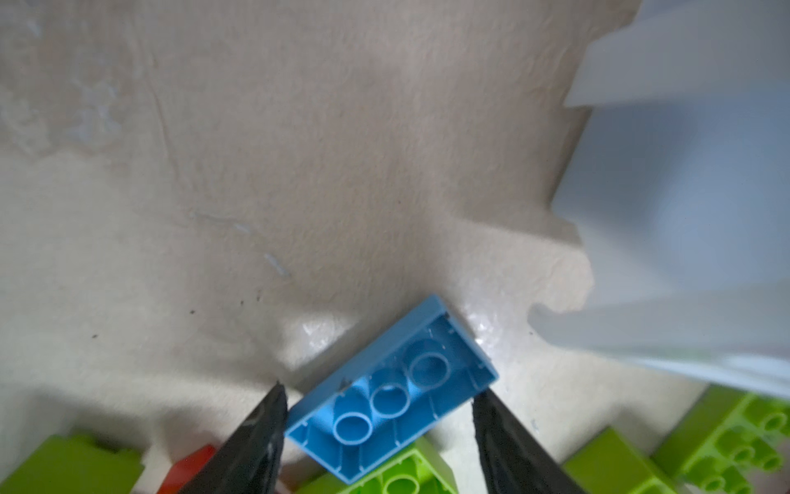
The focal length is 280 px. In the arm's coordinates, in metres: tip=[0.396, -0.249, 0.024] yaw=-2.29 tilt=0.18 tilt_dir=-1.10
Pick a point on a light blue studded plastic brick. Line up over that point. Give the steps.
Light blue studded plastic brick: pixel (391, 387)
Where the gripper would land: (377, 398)
Error right in the image ≈ 0.004 m
Error up in the image ≈ 0.009 m
Image right, in the arm's axes = (cos(yaw), sin(yaw)) = (cos(-2.29), sin(-2.29)) = (-0.659, -0.752)
Image up, in the arm's axes = (-sin(yaw), cos(yaw)) = (0.752, -0.659)
Move = error right × image right + error up × image up = 0.004 × (-0.659, -0.752) + 0.009 × (0.752, -0.659) = (0.004, -0.009) m
Target = tip + move = (0.396, -0.249) + (0.004, -0.009) = (0.400, -0.258) m
Length of the move = √(0.004² + (-0.009)²) = 0.010 m
Lined up to begin with (within 0.02 m)? 0.010 < 0.02, so yes
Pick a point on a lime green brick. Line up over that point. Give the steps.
Lime green brick: pixel (402, 478)
Where the gripper would land: (377, 398)
Error right in the image ≈ 0.010 m
Error up in the image ≈ -0.037 m
Image right, in the arm's axes = (cos(yaw), sin(yaw)) = (cos(-2.29), sin(-2.29)) = (-0.659, -0.752)
Image up, in the arm's axes = (-sin(yaw), cos(yaw)) = (0.752, -0.659)
Move = error right × image right + error up × image up = 0.010 × (-0.659, -0.752) + (-0.037) × (0.752, -0.659) = (-0.034, 0.017) m
Target = tip + move = (0.396, -0.249) + (-0.034, 0.017) = (0.362, -0.232) m
Length of the move = √((-0.034)² + 0.017²) = 0.038 m
Lined up to begin with (within 0.02 m)? 0.038 ≥ 0.02, so no
